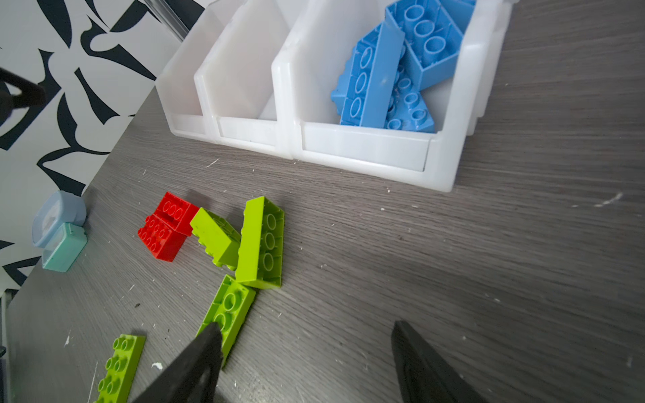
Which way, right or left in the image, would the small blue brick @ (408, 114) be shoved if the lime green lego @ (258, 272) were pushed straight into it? Right
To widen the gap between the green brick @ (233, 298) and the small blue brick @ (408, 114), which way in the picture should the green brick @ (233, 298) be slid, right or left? Left
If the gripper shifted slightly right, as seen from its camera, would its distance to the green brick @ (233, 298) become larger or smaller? Larger
